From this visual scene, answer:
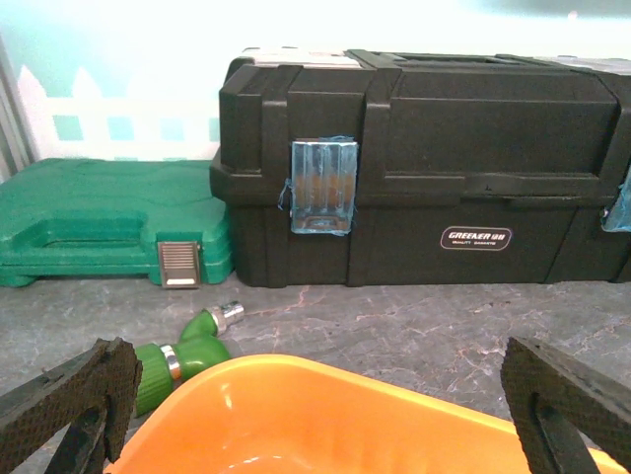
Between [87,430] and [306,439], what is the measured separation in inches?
5.94

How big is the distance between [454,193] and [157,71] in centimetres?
36.2

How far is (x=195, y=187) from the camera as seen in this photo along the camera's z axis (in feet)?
1.349

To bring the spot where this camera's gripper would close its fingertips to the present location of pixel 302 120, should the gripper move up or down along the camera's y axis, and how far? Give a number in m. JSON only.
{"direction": "up", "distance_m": 0.119}

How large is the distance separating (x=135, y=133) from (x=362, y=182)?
1.106ft

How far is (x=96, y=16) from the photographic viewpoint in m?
0.411

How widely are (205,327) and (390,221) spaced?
16.6cm

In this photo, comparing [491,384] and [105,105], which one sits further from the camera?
[105,105]

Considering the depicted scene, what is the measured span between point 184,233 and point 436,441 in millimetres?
247

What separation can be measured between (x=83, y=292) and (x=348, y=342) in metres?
0.242

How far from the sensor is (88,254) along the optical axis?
1.093 feet

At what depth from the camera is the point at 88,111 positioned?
18.05 inches

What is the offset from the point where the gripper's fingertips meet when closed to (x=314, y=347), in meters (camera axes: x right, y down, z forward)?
(-0.006, 0.048, 0.201)

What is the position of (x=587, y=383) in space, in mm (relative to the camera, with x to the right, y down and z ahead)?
(47, 25, 67)

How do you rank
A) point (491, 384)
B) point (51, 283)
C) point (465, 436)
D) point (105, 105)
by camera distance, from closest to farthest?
point (465, 436), point (491, 384), point (51, 283), point (105, 105)

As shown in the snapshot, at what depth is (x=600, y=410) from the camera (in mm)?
62

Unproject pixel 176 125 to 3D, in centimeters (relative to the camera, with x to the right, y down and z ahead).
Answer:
(-18.0, -14.4, 47.6)

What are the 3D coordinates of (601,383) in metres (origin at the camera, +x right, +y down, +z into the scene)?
(0.049, 0.025, 0.066)

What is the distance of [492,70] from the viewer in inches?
11.44

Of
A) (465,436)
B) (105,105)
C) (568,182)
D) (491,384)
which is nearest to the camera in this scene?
(465,436)

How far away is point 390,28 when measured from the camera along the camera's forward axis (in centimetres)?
43.1

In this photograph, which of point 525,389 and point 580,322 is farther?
point 580,322

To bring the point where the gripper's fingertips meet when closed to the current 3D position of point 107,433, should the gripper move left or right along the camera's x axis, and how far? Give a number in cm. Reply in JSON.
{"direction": "left", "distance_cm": 4.8}

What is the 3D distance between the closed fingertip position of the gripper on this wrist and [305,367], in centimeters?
10.7

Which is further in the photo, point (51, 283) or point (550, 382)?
point (51, 283)

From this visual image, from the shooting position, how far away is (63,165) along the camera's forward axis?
0.463 metres

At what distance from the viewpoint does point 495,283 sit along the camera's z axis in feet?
1.214
